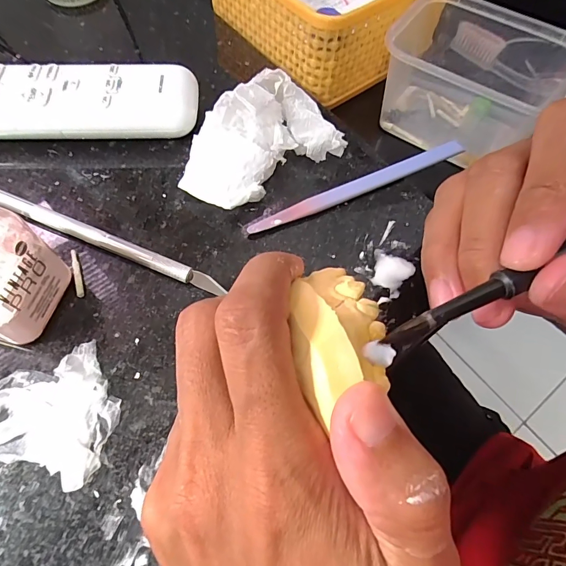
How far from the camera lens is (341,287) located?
0.12 m

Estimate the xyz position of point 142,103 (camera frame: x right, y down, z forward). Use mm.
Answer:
(-76, -97, 207)

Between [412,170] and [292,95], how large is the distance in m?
0.08

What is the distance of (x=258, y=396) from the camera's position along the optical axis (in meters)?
0.09

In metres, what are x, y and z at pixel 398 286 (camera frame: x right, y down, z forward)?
(0.057, 0.002, 0.188)

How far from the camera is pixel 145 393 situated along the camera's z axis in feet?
0.53

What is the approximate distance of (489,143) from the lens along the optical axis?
25.9 cm

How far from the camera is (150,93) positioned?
0.21 metres

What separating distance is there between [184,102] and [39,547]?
21.5 cm

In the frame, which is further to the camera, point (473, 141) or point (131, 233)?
point (473, 141)

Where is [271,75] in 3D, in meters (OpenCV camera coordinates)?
(-0.006, -0.109, 0.201)

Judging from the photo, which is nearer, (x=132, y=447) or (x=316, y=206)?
(x=132, y=447)

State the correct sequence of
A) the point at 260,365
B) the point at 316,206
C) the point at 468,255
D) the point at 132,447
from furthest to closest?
the point at 316,206
the point at 132,447
the point at 468,255
the point at 260,365

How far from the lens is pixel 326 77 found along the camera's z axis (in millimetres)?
244

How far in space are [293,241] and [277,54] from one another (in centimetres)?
14.6

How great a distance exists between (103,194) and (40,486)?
139mm

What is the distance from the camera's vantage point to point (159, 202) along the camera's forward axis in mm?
204

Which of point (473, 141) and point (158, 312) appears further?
point (473, 141)

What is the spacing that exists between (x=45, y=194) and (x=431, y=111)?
0.25 m

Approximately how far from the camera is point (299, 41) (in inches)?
9.21

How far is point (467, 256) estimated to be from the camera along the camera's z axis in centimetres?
12.2

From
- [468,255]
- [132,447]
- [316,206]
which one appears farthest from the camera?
[316,206]

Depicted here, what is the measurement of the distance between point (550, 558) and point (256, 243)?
0.806 feet
